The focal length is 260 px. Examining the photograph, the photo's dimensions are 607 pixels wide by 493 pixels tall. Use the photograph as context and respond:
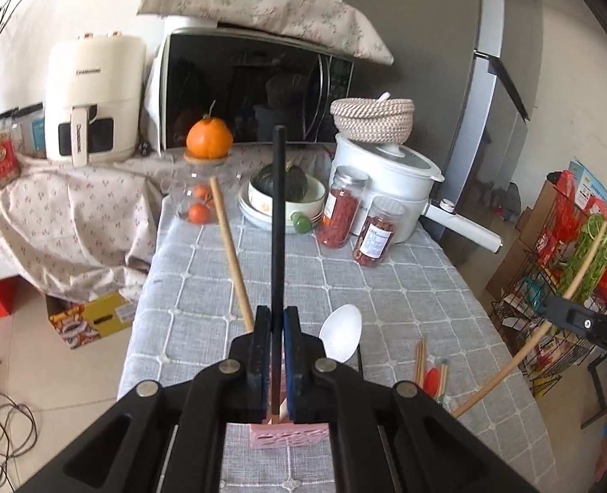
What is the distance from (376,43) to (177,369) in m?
0.753

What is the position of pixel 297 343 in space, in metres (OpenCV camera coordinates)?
(-0.002, 0.033, 0.087)

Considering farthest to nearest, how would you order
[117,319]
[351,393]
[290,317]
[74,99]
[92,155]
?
[117,319] → [92,155] → [74,99] → [290,317] → [351,393]

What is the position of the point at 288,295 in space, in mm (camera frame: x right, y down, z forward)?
(-22, 71, 380)

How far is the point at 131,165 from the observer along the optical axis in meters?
0.440

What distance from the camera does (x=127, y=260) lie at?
50.7cm

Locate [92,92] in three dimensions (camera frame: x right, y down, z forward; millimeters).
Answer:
(-388, -298, 314)

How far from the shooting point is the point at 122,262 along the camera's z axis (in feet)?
1.686

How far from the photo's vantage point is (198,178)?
437mm

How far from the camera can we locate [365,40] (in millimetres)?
485

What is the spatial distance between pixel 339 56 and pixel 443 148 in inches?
13.88

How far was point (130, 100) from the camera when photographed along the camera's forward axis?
1.298ft

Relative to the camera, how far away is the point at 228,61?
1.319 feet

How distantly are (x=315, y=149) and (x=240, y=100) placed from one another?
0.260m

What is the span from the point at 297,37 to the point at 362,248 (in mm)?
462

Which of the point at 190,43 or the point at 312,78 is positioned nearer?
the point at 190,43

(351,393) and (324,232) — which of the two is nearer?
(351,393)

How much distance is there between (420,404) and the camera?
2.30 inches

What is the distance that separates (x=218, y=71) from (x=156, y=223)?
34.3cm

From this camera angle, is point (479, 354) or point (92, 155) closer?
point (479, 354)

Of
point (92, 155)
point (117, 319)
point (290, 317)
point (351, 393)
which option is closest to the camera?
point (351, 393)

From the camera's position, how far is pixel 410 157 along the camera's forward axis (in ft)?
1.662

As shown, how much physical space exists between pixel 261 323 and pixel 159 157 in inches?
20.65
